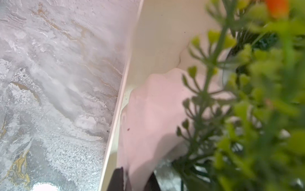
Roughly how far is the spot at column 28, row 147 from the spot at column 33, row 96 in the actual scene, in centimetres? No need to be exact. Straight line: 5 centimetres.
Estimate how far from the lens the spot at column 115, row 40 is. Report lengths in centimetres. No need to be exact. I'd estimate 21 centimetres.
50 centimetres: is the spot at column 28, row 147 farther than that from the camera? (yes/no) no
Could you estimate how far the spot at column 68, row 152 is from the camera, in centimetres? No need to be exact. Roughly 22 centimetres from the viewpoint.
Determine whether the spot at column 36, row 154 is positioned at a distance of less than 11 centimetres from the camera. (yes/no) no
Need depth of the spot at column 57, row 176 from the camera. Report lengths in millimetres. It's 221 millimetres away.
